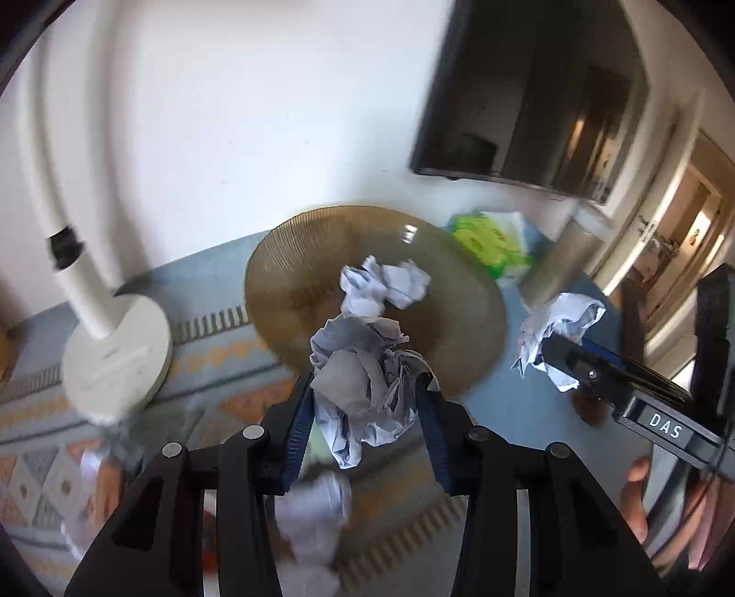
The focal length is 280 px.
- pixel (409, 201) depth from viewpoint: 42.8 centimetres
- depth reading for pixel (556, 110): 27.4 centimetres
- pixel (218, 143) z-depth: 22.7 centimetres
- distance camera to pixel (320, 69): 21.6 centimetres
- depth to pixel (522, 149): 30.5 centimetres
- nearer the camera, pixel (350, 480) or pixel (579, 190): pixel (350, 480)
